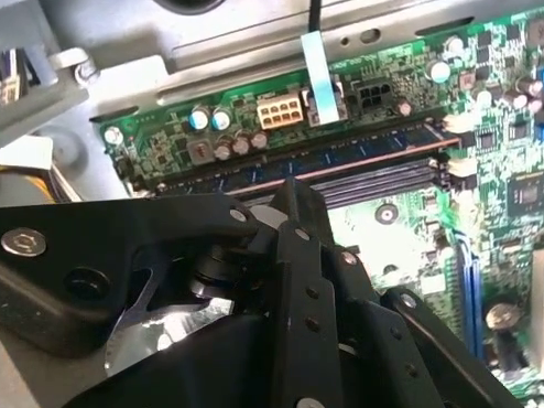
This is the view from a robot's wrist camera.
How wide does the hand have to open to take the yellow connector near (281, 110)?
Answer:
12 mm
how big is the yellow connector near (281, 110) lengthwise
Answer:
Roughly 19 mm.
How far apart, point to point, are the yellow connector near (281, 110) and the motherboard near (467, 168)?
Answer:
Roughly 86 mm in a straight line.
